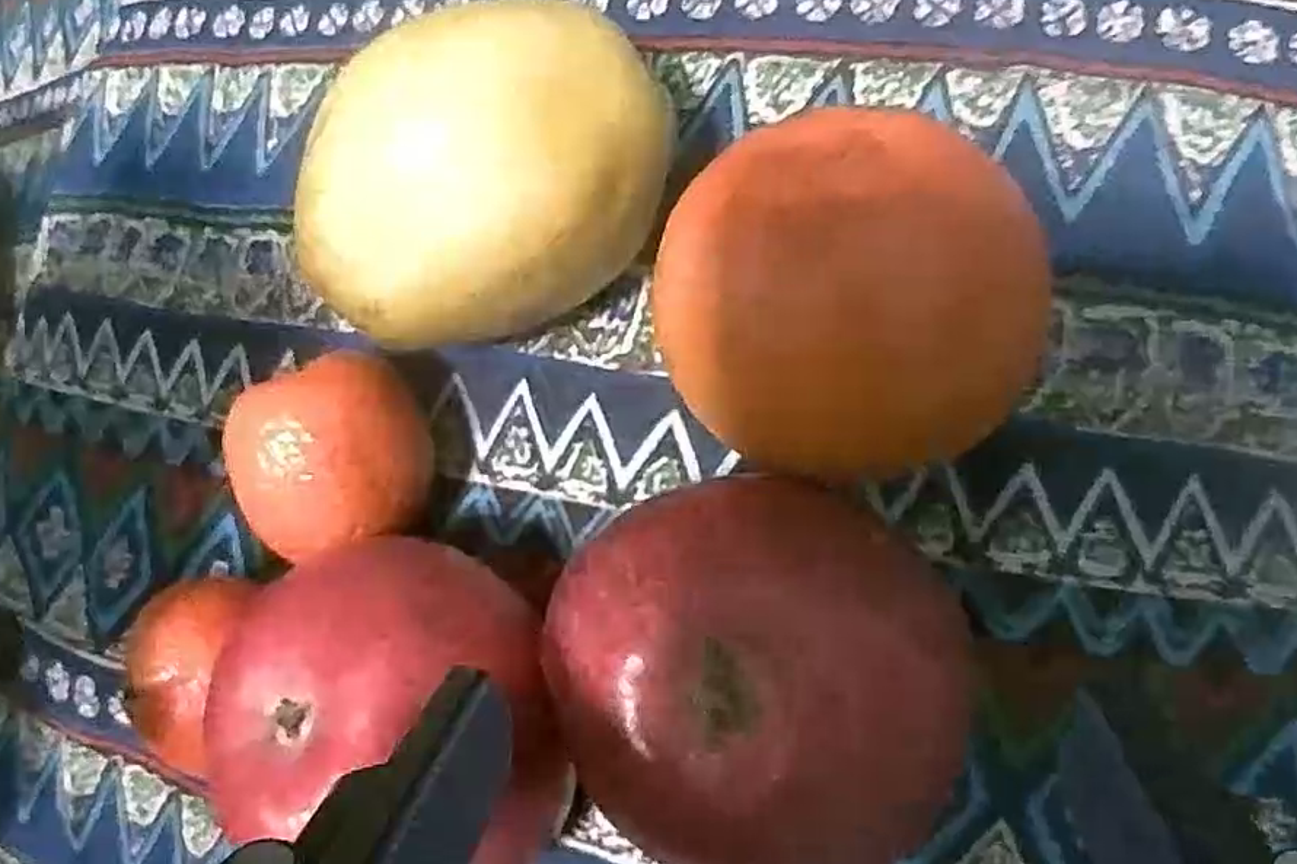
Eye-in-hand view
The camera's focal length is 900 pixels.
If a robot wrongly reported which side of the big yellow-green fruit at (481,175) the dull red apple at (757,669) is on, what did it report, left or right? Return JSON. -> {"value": "left"}
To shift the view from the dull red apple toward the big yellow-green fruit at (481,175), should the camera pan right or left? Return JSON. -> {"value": "left"}
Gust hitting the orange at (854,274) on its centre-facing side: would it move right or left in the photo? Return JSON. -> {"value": "right"}
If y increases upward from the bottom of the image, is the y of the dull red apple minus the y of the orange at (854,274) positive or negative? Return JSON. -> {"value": "negative"}
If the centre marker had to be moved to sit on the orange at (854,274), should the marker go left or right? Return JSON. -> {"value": "right"}
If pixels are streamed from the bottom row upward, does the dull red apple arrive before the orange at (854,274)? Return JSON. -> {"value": "yes"}
